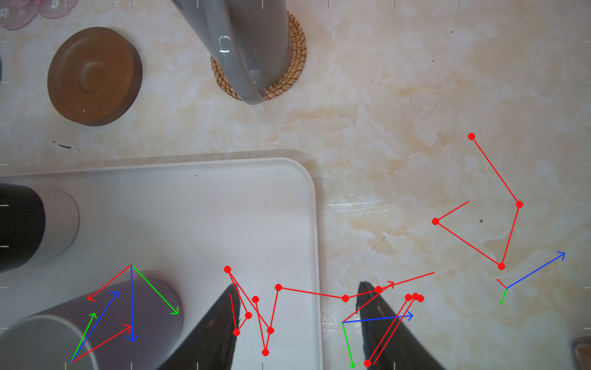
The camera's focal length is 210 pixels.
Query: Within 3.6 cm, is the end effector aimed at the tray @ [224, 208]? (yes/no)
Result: no
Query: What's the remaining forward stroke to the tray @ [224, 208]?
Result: approx. 11.7 cm
